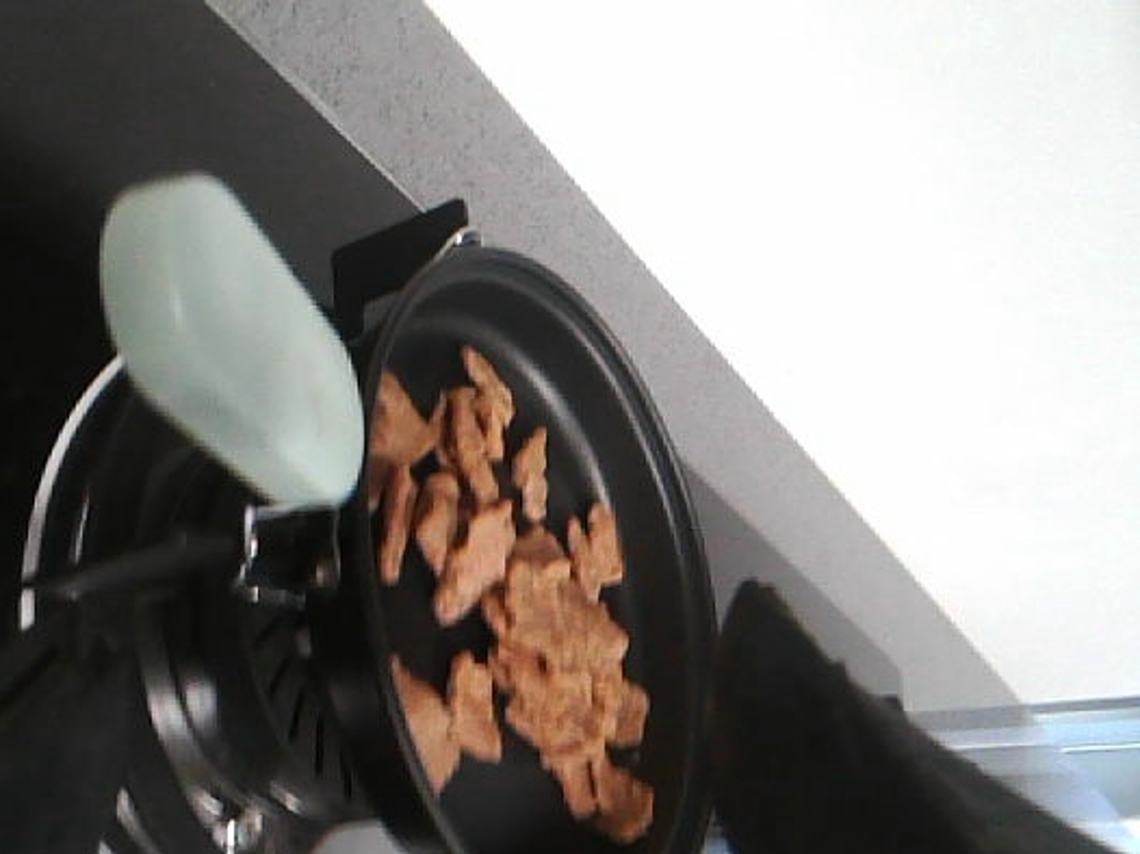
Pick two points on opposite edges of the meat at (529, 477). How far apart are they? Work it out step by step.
Real span ≈ 2.3 cm
Opposite edges: (529, 436), (529, 519)
Apparent span = 519 − 436 = 83 px
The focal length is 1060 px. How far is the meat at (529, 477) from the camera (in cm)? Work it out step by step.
Distance = focal length × real span / apparent span = 1060 × 2.3 / 83 = 29.4 cm
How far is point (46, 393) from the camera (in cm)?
25.4
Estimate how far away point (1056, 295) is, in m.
0.55
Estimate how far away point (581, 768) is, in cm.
27.5
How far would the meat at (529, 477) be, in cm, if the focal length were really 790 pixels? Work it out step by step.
Distance = focal length × real span / apparent span = 790 × 2.3 / 83 = 21.9 cm
